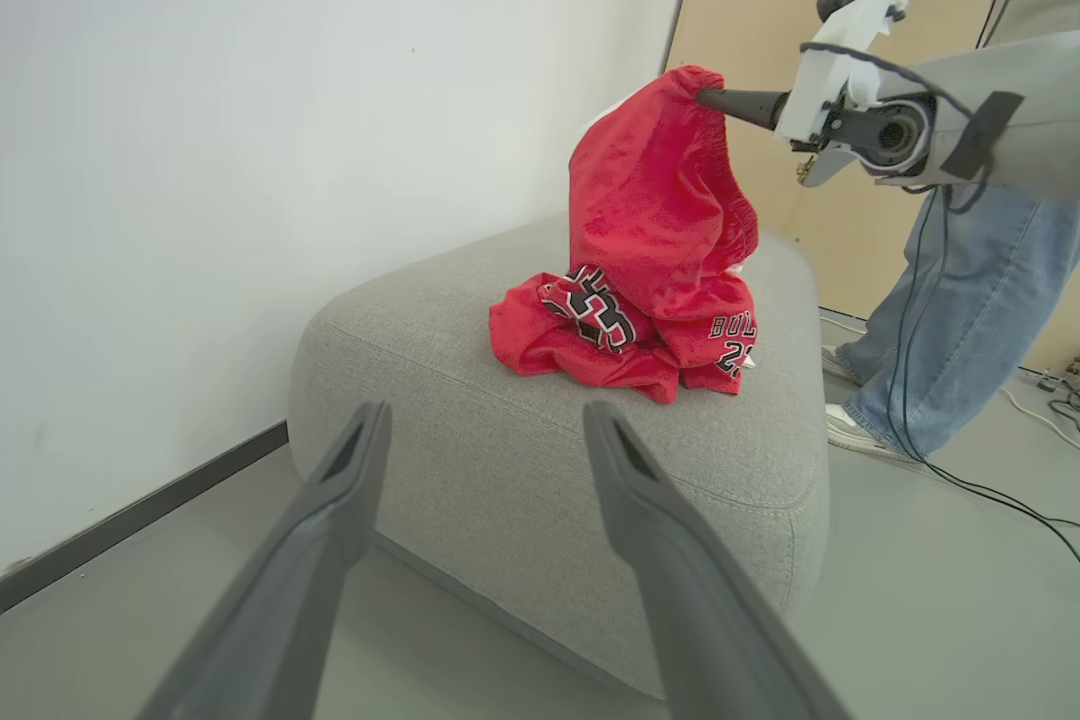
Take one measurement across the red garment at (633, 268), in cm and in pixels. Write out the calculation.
Actual size ≈ 25.6 cm
Edges: (610, 386), (674, 70)
Size in the image = √((674 - 610)² + (386 - 70)²) = 322 px
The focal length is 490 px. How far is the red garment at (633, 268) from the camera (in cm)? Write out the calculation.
Distance = focal length · actual size / size in the image = 490 · 25.6 / 322 = 39.0 cm
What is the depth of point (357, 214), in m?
0.805
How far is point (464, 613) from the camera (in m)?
0.638
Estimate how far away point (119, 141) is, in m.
0.490
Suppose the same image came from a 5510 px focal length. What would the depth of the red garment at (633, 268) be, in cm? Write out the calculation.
Distance = focal length · actual size / size in the image = 5510 · 25.6 / 322 = 438.1 cm
